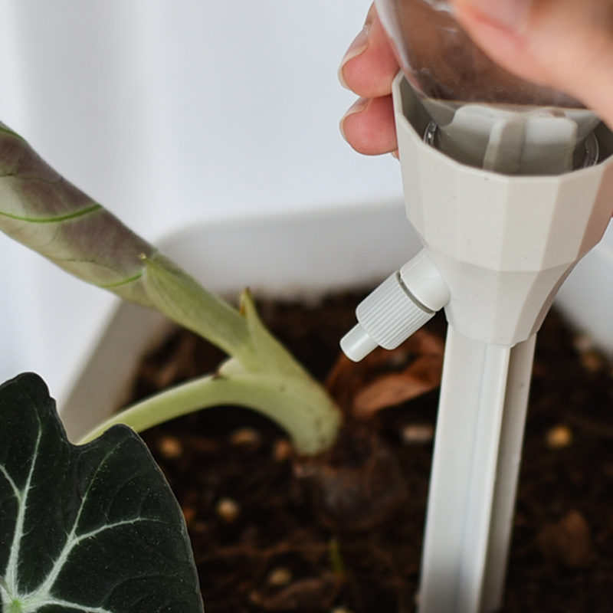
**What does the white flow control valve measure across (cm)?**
To grasp the white flow control valve, the gripper must open about 1.4 cm.

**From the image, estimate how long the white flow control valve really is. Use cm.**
A ruler laid along the white flow control valve would read about 3.0 cm.

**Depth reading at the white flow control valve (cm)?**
The z-distance from the camera to the white flow control valve is 27.9 cm.

